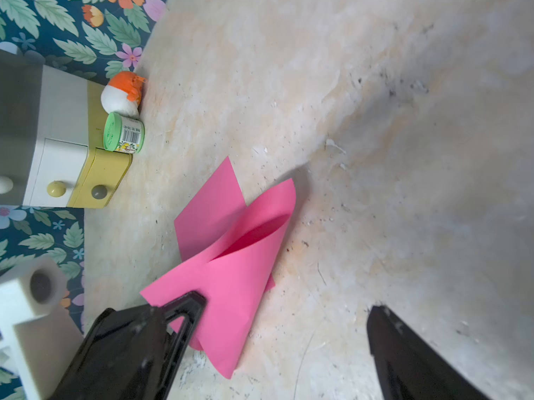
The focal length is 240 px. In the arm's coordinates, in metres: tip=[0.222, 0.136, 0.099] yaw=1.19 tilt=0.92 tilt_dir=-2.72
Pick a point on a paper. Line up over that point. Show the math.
Paper: at (228, 271)
Spot straight below the gripper: (357, 277)
Offset right in the image: about -0.069 m
Offset up in the image: about 0.002 m
Image right, in the arm's axes = (cos(yaw), sin(yaw)) = (cos(1.19), sin(1.19)) = (0.372, 0.928)
Image up, in the arm's axes = (-sin(yaw), cos(yaw)) = (-0.928, 0.372)
Move = offset right * image right + offset up * image up = -0.069 * (0.372, 0.928) + 0.002 * (-0.928, 0.372) = (-0.028, -0.063) m
Goal = tip + move = (0.222, 0.136) + (-0.028, -0.063) = (0.194, 0.073) m
Distance to move = sqrt((-0.028)^2 + (-0.063)^2) = 0.069 m
Lined up before the move (within 0.02 m)? 0.069 >= 0.02, so no
